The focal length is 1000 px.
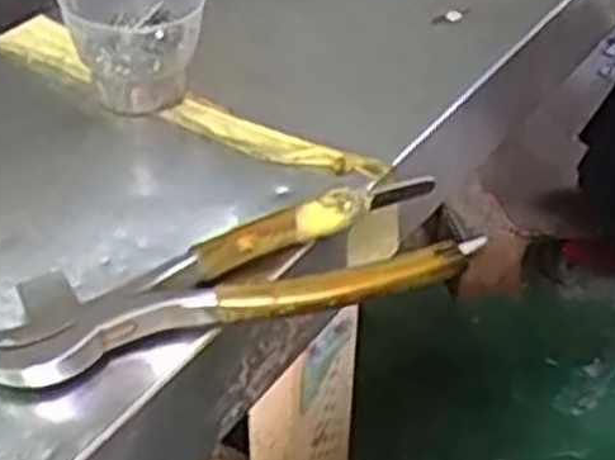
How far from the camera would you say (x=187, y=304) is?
36.6 centimetres

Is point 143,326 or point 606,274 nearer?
point 143,326

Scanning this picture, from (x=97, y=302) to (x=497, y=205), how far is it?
1.02 m

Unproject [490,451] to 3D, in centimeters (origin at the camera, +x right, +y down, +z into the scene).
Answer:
(22.1, 26.9, 118.6)

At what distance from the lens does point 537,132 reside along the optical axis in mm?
1403

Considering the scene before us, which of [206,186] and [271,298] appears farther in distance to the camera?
[206,186]

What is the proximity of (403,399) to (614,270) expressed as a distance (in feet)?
1.28

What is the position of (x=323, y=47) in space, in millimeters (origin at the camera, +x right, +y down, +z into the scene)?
(11, -121, 670)

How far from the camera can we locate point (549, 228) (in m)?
1.32

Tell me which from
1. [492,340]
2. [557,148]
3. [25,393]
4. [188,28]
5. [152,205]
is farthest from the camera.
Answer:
[557,148]

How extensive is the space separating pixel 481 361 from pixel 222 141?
878 millimetres

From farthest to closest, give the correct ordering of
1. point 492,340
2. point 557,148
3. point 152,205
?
point 557,148 → point 492,340 → point 152,205

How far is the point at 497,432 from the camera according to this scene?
120.7 centimetres

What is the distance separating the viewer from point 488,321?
1332 mm

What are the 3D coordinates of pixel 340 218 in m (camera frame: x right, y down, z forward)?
(0.013, -0.005, 0.405)

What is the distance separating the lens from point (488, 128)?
137.7cm

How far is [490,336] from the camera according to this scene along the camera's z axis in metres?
1.31

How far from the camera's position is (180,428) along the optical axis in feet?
1.22

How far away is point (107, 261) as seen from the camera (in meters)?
0.41

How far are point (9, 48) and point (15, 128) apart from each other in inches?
2.76

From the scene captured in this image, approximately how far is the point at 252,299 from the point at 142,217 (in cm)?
8.5

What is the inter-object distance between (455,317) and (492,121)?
0.906ft

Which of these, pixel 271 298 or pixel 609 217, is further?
pixel 609 217
